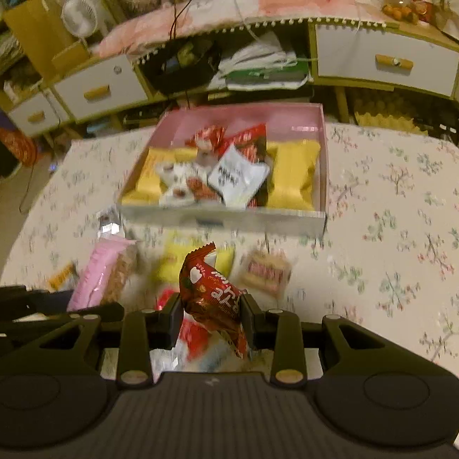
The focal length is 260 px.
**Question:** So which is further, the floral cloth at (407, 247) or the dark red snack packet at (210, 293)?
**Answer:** The floral cloth.

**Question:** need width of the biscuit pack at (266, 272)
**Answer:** Approximately 49 mm.

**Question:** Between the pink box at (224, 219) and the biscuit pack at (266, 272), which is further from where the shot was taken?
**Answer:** The pink box.

